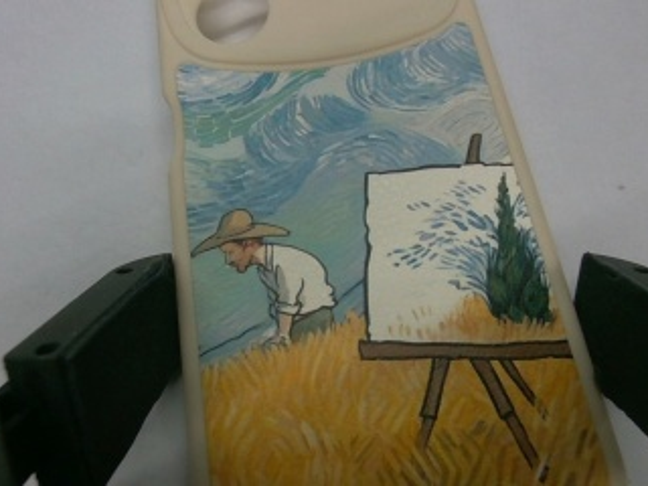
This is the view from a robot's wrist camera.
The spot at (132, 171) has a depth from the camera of 0.112 metres.
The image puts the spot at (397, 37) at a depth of 0.100 metres.
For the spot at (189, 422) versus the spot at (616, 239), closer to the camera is the spot at (189, 422).
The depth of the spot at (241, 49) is 0.099 metres.
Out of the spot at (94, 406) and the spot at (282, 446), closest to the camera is the spot at (94, 406).
